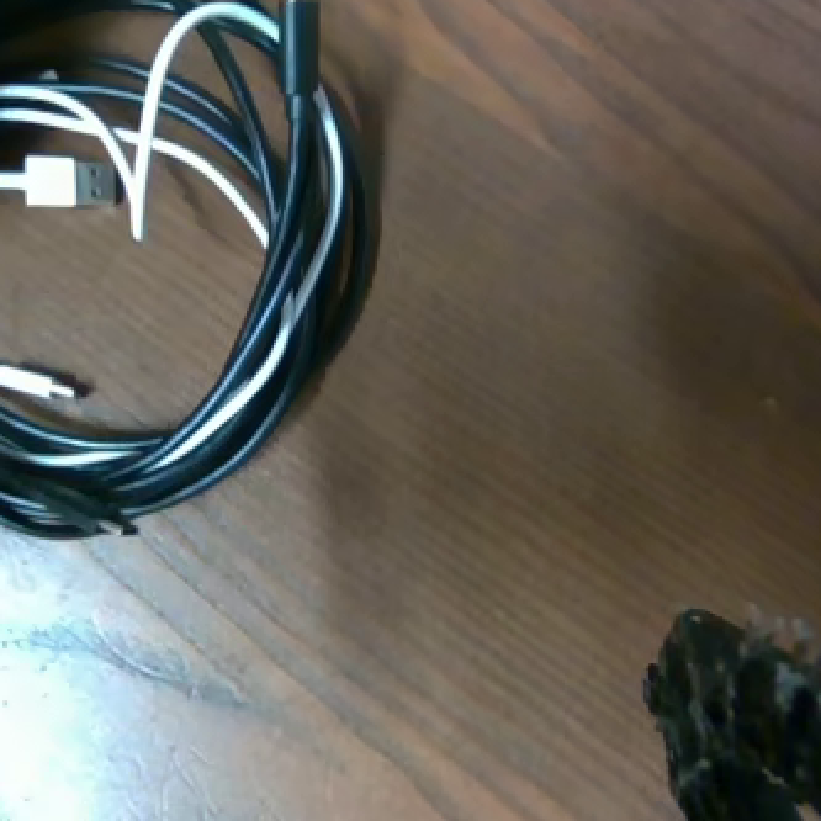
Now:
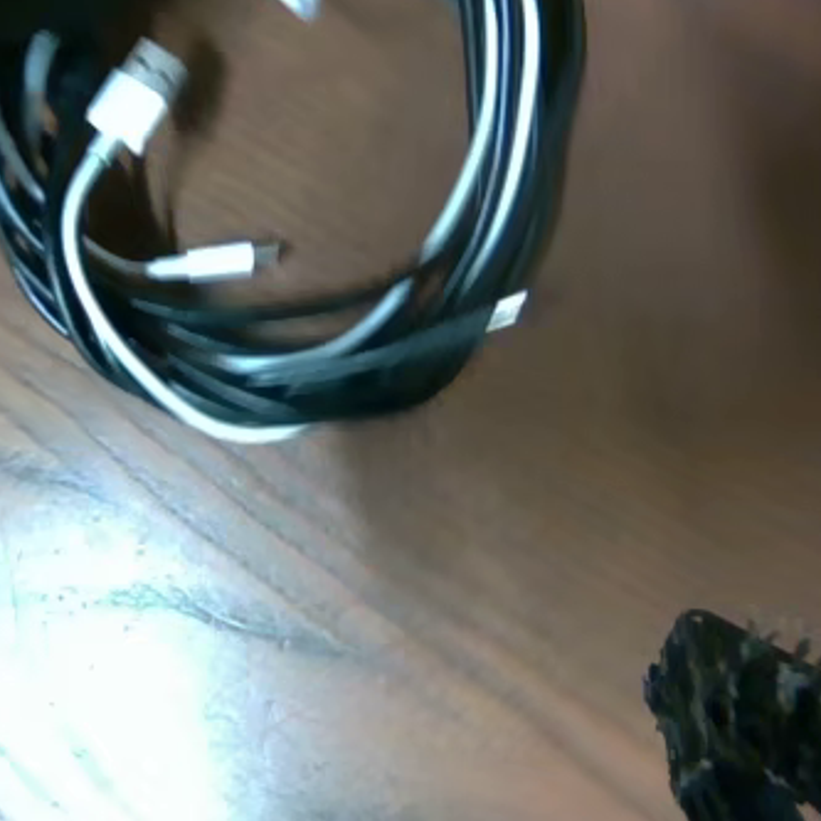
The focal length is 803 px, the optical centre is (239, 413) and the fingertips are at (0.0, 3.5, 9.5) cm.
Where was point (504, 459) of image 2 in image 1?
[403, 533]
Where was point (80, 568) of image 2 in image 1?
[3, 607]
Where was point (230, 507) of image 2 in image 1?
[153, 560]
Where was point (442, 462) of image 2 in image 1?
[347, 532]
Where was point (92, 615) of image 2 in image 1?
[10, 653]
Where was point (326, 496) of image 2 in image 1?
[242, 556]
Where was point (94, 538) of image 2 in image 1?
[20, 580]
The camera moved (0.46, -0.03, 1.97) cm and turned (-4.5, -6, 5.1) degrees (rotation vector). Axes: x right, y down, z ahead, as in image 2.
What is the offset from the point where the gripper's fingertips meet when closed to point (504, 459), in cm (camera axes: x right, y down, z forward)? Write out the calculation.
Same point in image 1: (403, 533)
Lens distortion: small
Corrected for the turn = (403, 533) rotated by (4.5, 6, -5.1) degrees = (499, 453)
Parallax in y = 453 − 459 = -6 px, too small to triangulate
Depth ≈ 20.0 cm
Right of the camera = (x − centre x) × depth / focal length = (504 − 239) × 20.0 / 803 = 6.6 cm
Down from the camera = (y − centre y) × depth / focal length = (459 − 413) × 20.0 / 803 = 1.1 cm
From the fingertips = (right, down, depth) − fingertips = (6.6, 1.1, 20.0) − (0.0, 3.5, 9.5) = (6.6, -2.4, 10.5) cm
Between the fingers? no
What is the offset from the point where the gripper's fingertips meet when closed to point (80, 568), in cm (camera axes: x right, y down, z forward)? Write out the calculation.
Same point in image 1: (3, 607)
Lens distortion: small
Corrected for the turn = (3, 607) rotated by (4.5, 6, -5.1) degrees = (109, 553)
Parallax in x = 109 − 80 = 29 px
Pixels from centre = 109 − 239 = -130 px
Depth = (focal length × move right − pixels from centre × move ahead) / parallax = (803 × 0.46 − (-130) × 1.97) / 29 = (369.38 − (-256.1)) / 29 = 625.48 / 29 = 21.6 cm
Right of the camera = (x − centre x) × depth / focal length = (80 − 239) × 21.6 / 803 = -4.3 cm
Down from the camera = (y − centre y) × depth / focal length = (568 − 413) × 21.6 / 803 = 4.2 cm
From the fingertips = (right, down, depth) − fingertips = (-4.3, 4.2, 21.6) − (0.0, 3.5, 9.5) = (-4.3, 0.7, 12.1) cm
Between the fingers? no
